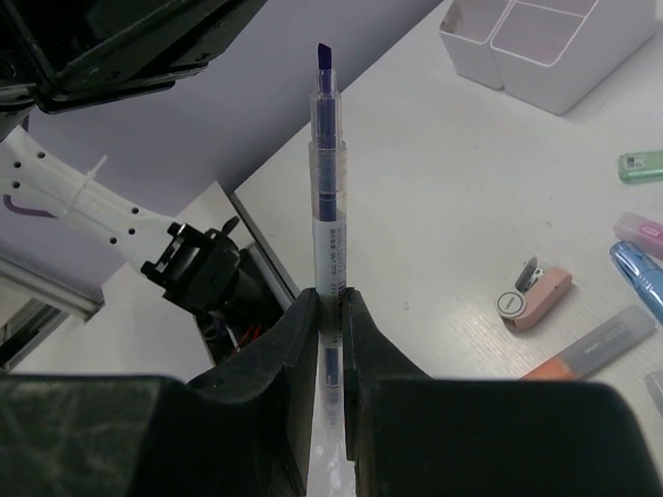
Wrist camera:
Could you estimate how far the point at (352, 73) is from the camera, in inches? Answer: 30.4 in.
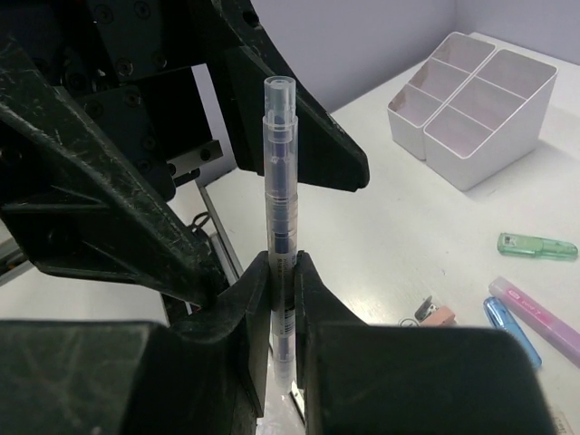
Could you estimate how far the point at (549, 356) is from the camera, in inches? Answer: 14.8 in.
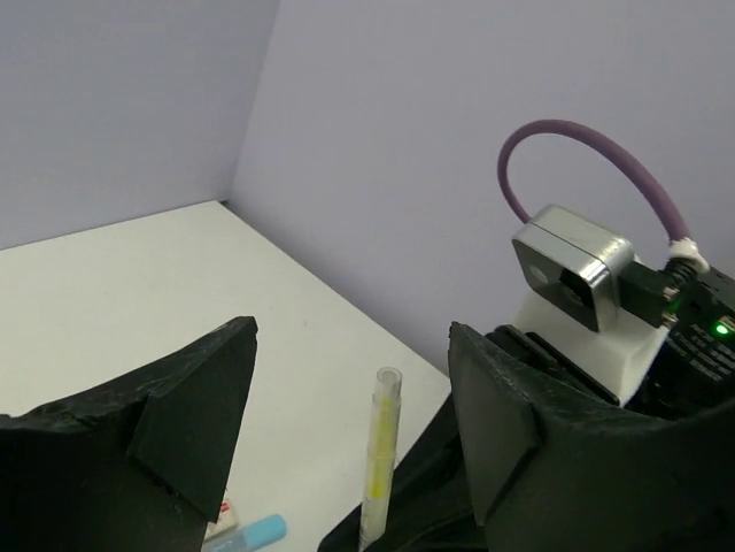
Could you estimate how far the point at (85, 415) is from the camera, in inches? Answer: 2.7 in.
